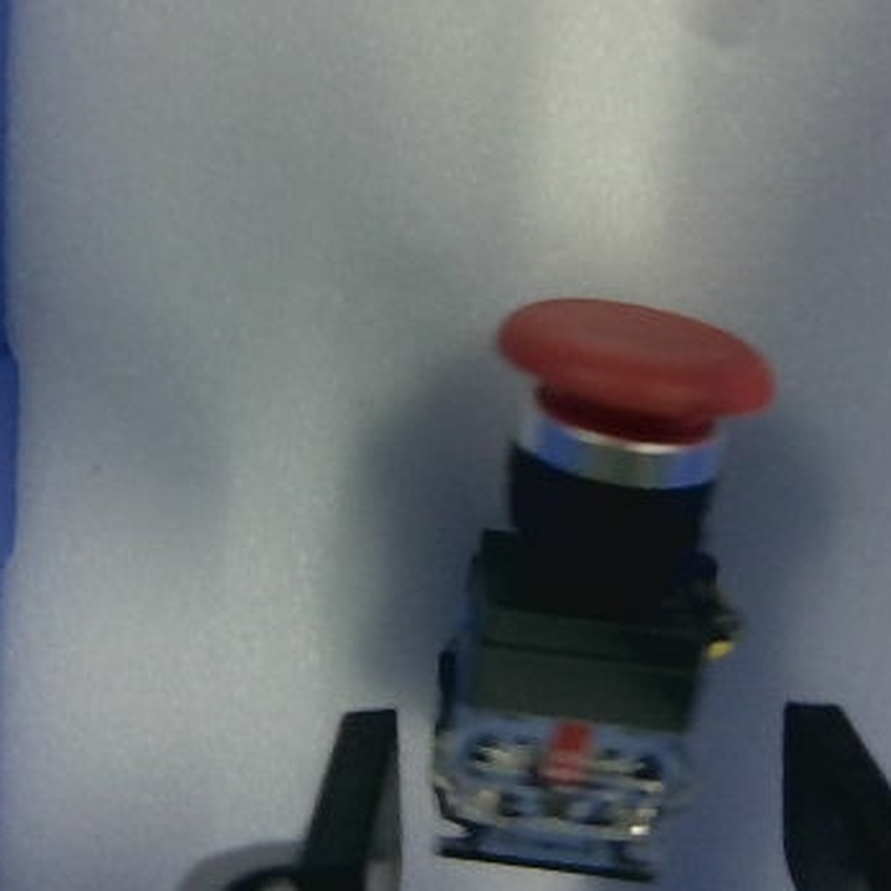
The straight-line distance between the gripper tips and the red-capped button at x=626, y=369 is 5 cm.
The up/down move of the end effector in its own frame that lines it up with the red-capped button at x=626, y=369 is 5 cm up.
